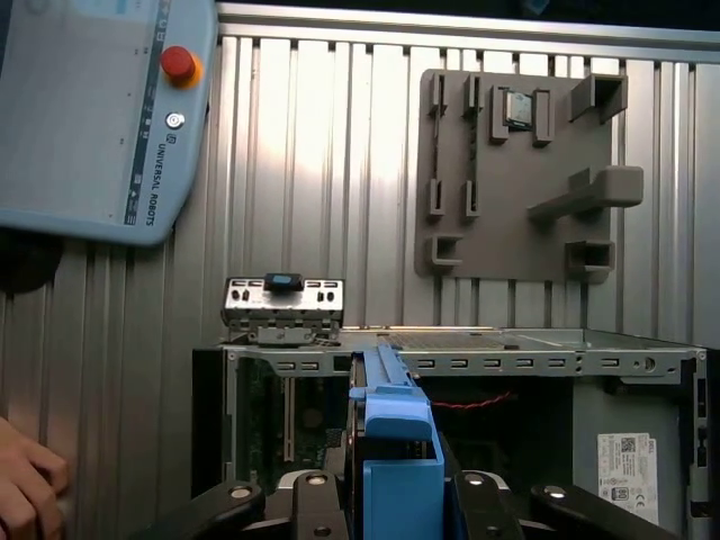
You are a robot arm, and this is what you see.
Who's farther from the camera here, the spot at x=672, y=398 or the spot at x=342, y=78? spot at x=342, y=78
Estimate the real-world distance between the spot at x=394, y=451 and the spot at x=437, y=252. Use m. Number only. 0.344
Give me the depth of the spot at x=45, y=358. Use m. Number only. 0.447
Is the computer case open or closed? Open
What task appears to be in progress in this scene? Robotic computer assembly or disassembly
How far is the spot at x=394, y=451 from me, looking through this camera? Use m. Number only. 0.118
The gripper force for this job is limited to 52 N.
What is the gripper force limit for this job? The gripper force limit is 52 N.
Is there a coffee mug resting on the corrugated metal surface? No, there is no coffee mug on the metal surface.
